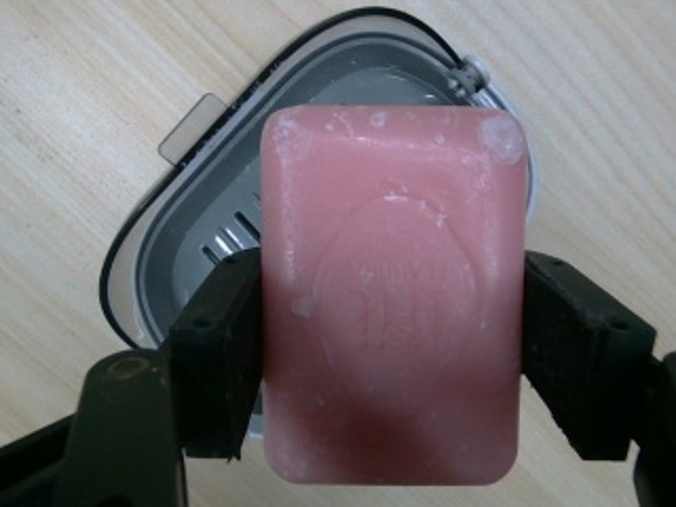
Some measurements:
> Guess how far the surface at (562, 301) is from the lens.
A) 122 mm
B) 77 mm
B)
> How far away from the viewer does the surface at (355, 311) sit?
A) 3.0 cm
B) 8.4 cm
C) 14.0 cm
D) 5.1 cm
B)
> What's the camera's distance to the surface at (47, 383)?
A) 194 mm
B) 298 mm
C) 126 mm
A)
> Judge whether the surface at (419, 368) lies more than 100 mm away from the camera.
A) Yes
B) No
B)
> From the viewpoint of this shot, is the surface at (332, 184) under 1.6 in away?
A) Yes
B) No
B)
